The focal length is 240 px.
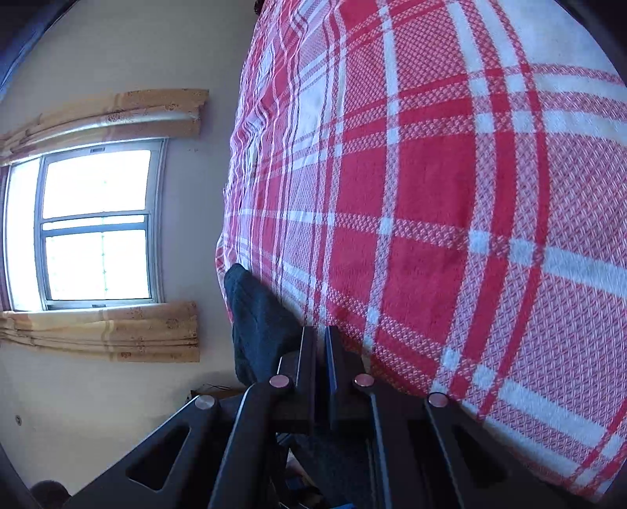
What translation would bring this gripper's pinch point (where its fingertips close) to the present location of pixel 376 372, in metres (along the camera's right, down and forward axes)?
(0.026, 0.010, -0.031)

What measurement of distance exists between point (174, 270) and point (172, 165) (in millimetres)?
598

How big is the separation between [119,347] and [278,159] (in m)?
1.446

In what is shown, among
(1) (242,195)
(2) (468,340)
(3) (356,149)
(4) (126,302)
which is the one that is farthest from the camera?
(4) (126,302)

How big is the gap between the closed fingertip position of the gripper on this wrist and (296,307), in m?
0.043

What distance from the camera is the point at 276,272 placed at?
0.201 meters

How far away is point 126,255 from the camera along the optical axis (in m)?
1.100

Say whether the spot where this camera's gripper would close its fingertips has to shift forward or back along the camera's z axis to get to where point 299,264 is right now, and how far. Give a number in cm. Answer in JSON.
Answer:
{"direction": "forward", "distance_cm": 3.4}

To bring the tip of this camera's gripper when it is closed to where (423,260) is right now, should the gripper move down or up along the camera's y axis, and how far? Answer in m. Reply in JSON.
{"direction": "up", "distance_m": 0.039}

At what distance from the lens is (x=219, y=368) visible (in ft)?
4.541

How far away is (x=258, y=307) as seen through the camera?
178mm

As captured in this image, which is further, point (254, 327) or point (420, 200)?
point (254, 327)

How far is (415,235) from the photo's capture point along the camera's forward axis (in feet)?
0.263

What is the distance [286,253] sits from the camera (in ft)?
0.600

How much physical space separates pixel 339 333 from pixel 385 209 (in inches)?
2.63

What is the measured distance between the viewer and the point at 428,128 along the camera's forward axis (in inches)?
2.72

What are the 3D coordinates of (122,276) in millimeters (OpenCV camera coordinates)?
(-1171, 49, 1110)

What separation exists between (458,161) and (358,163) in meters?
0.053

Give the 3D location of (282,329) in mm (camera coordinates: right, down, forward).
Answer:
(-20, 36, 138)

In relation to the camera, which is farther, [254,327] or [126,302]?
[126,302]

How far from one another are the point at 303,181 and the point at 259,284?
10.3cm

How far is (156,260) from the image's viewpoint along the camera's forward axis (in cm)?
114.1

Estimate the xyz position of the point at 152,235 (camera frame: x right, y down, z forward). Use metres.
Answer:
(-0.918, -0.183, 1.113)

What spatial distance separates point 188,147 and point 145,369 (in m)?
1.366

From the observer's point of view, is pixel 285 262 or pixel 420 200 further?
pixel 285 262

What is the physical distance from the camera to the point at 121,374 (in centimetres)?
107.1

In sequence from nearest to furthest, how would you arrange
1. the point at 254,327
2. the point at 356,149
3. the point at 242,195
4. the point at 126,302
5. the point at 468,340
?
1. the point at 468,340
2. the point at 356,149
3. the point at 254,327
4. the point at 242,195
5. the point at 126,302
